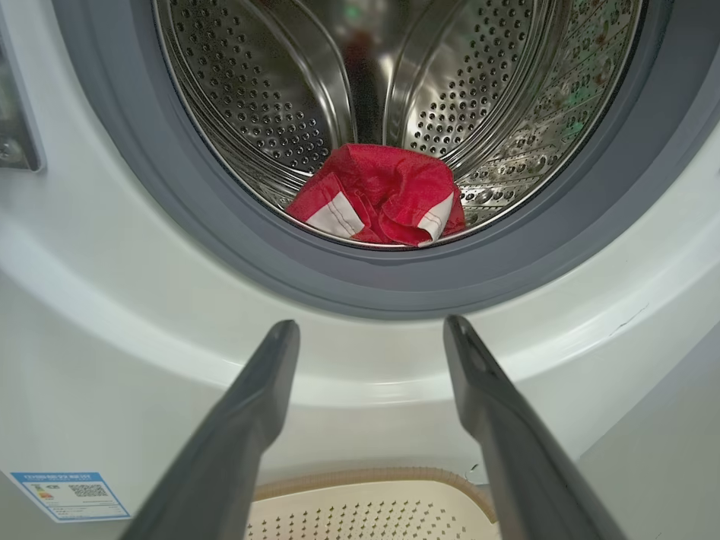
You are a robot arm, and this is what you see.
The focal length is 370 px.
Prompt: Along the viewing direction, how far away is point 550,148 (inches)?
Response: 16.8 inches

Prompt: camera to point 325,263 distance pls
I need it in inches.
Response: 9.7 inches

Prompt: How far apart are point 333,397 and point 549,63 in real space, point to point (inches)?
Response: 18.7 inches

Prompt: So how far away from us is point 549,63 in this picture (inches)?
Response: 17.7 inches

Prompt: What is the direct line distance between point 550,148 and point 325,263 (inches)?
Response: 13.4 inches

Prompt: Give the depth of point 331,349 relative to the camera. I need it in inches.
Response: 10.4 inches

